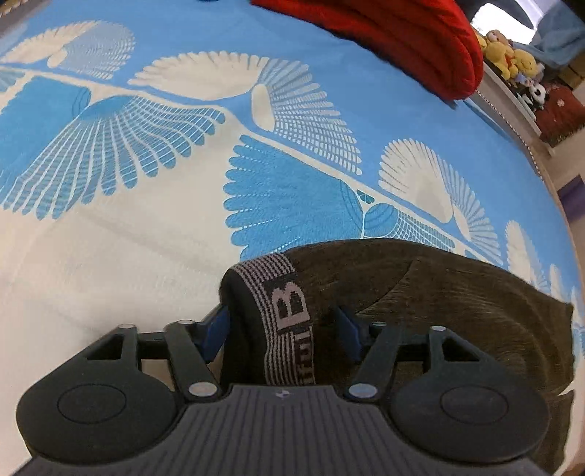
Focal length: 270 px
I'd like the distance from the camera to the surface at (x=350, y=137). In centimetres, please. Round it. The surface at (x=350, y=137) sits about 29 centimetres away.
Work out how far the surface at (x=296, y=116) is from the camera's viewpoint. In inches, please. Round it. It's roughly 11 inches from the lens.
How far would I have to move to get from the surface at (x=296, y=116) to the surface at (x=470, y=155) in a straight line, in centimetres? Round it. Looks like 41 centimetres.
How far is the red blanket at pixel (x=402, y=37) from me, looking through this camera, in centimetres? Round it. Its depth is about 41 centimetres.
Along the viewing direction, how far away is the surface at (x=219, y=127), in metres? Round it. About 0.22 metres.
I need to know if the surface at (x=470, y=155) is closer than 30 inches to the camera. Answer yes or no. yes
